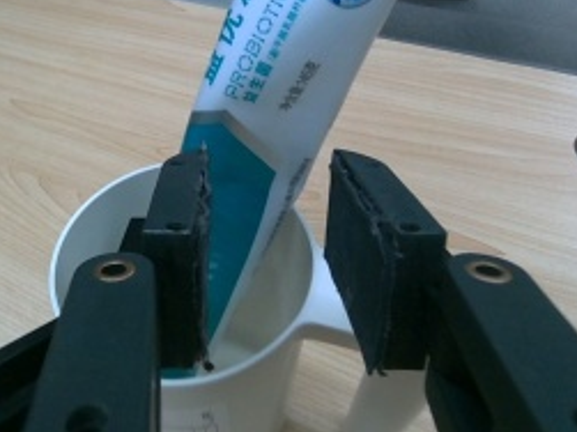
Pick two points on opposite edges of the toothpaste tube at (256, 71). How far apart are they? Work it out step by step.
Actual size ≈ 3.6 cm
Edges: (215, 49), (334, 113)
Apparent size = √((334 − 215)² + (113 − 49)²) = 135 px
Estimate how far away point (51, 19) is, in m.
0.45
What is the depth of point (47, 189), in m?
0.30
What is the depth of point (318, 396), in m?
0.20
